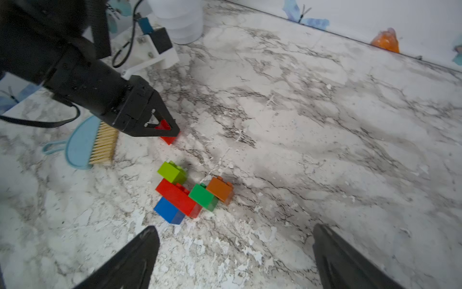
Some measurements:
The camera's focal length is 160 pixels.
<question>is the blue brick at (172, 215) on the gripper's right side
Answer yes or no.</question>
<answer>No.</answer>
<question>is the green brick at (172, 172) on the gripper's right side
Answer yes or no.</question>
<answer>No.</answer>
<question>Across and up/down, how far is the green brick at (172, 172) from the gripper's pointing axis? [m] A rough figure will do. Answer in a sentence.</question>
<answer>To center the green brick at (172, 172) on the tool axis, the gripper moves 0.09 m to the left and 0.05 m down.</answer>
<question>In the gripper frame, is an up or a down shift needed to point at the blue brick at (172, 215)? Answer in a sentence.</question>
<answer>To aim directly at the blue brick at (172, 215), the end effector must shift, in its own frame, down.</answer>
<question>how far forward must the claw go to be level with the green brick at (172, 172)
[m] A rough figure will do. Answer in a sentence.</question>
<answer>Projected onto the approach axis, the distance from the fingertips to the green brick at (172, 172) comes to 0.13 m.</answer>
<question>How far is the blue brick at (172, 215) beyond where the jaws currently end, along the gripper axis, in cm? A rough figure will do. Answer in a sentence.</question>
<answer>Depth-wise, along the approach, the blue brick at (172, 215) lies in front of the fingers by 9 cm.</answer>
